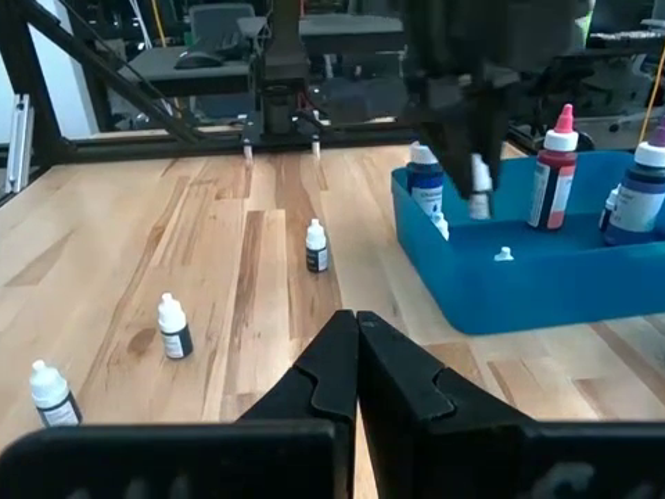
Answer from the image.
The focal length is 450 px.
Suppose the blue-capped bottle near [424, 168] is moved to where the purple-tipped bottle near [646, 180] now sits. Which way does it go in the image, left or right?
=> Right
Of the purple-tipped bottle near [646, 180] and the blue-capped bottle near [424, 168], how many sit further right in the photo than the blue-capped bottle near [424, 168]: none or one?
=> One
